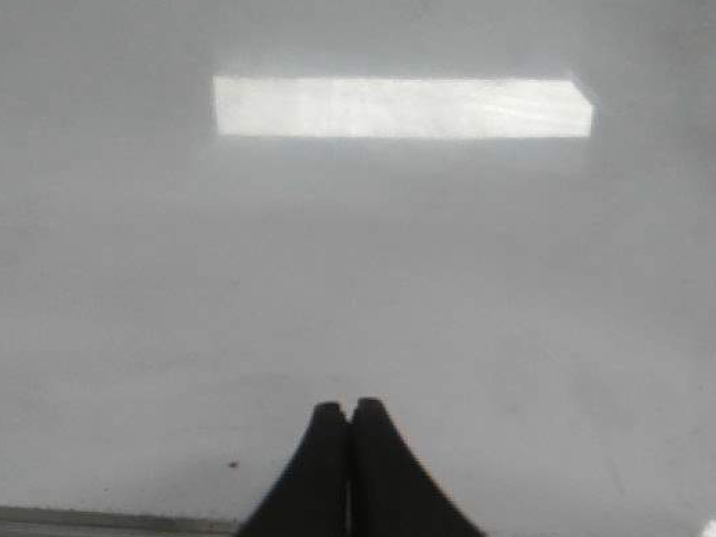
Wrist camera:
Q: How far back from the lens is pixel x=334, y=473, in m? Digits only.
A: 0.087
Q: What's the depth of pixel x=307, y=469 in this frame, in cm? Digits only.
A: 8.9
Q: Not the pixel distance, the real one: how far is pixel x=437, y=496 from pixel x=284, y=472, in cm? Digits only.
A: 2.1
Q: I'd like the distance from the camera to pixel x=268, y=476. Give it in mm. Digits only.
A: 258
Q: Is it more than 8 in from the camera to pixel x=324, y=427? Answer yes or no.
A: No
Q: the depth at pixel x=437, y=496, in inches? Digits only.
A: 3.2
